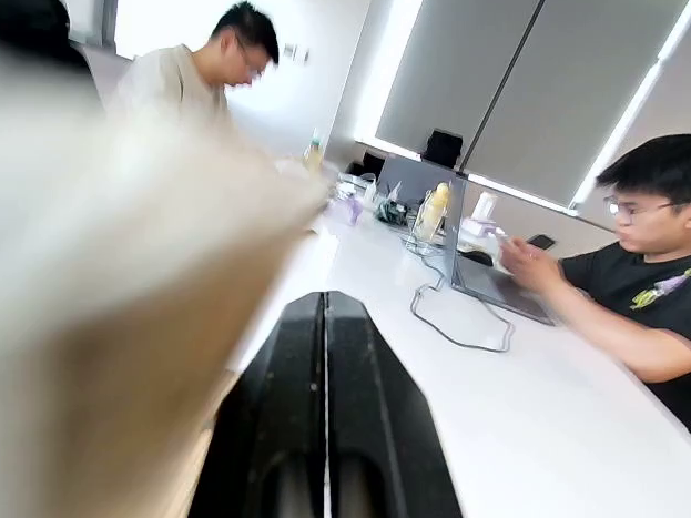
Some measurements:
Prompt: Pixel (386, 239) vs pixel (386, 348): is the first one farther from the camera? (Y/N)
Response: Y.

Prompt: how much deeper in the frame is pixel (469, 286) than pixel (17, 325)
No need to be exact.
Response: Looks like 68 centimetres.

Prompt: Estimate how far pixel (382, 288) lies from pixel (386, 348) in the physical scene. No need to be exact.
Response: Estimated: 55 centimetres.

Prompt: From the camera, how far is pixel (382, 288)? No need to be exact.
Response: Depth: 61 centimetres.

